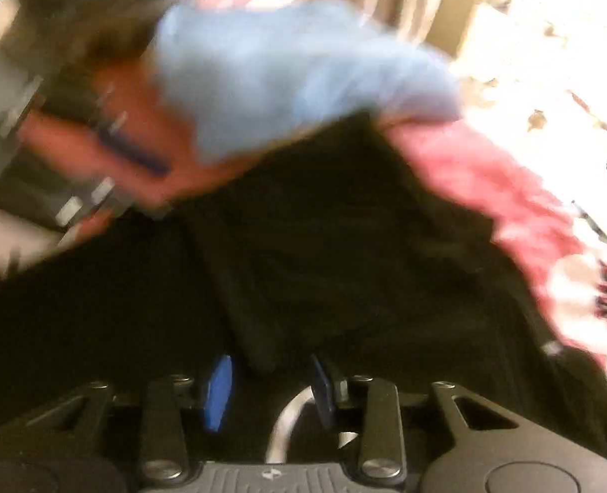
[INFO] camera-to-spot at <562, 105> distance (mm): 1604
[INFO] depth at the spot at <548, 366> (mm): 187
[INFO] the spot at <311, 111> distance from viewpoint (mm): 227
